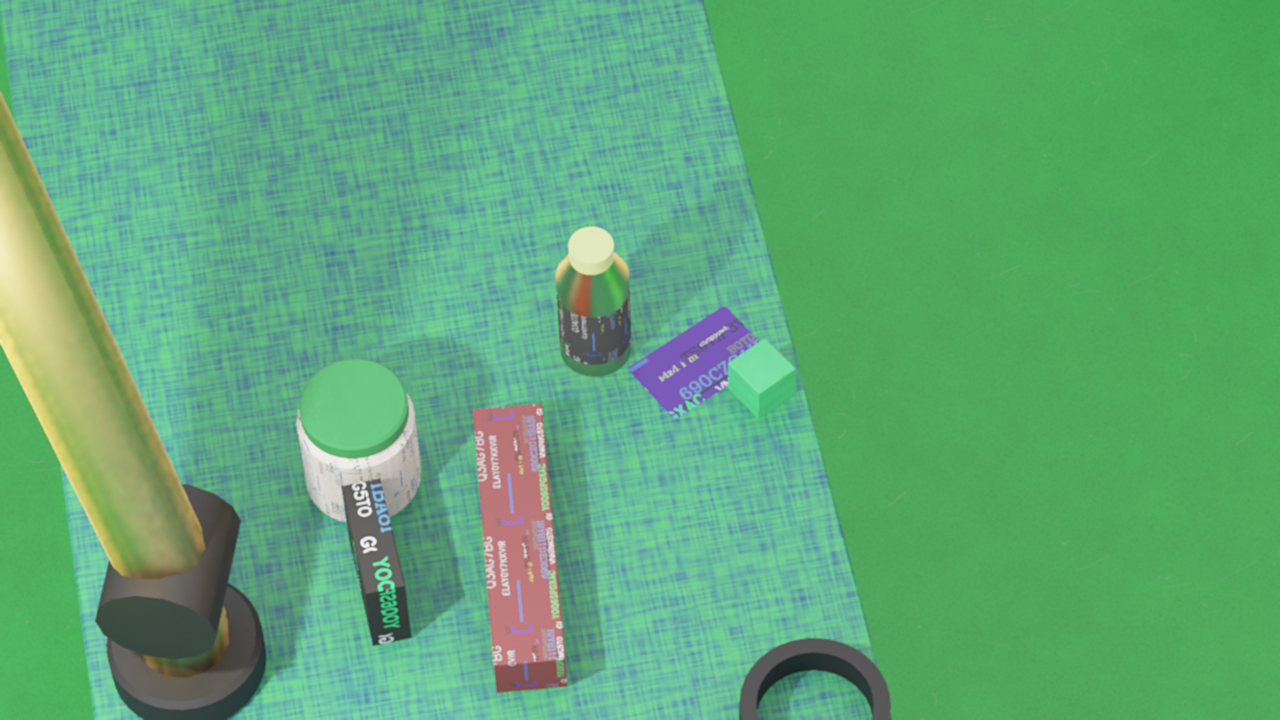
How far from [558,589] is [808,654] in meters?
0.169

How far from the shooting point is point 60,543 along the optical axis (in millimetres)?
3447

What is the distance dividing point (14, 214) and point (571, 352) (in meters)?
0.630

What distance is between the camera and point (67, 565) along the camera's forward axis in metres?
3.435

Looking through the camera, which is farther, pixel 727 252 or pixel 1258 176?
pixel 1258 176

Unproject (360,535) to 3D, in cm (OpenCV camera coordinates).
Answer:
(-18.2, 11.4, 257.6)

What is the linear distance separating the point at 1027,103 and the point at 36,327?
164.0 cm

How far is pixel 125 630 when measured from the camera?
8.166 feet

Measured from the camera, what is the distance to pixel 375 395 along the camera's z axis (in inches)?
102.60

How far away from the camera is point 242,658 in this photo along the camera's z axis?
2.566m

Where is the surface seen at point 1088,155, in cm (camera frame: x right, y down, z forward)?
(41.6, -19.0, 366.4)

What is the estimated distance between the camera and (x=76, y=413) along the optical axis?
7.565ft

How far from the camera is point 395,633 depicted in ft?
8.538

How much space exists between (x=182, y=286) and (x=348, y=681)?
0.343 m

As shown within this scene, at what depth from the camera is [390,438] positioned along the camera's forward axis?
259.2cm

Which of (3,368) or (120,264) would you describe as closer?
(120,264)

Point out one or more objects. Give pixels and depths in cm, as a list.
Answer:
- bottle [593, 305]: 265.5 cm

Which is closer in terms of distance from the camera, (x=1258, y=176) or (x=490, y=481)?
(x=490, y=481)
